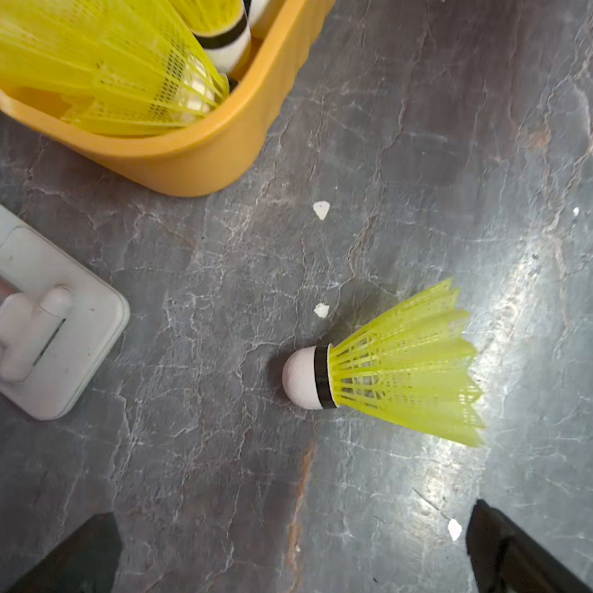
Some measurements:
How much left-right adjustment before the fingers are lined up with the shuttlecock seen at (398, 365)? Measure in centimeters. Right 4.0 cm
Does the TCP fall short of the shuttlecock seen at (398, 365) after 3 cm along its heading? Yep
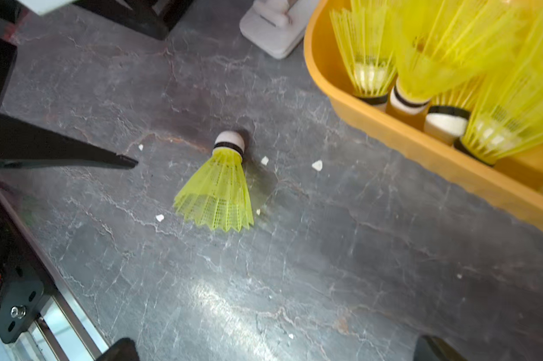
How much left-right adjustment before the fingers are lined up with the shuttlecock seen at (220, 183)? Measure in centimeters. Left 4.4 cm
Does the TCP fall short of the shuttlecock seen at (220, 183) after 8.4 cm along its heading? Yep
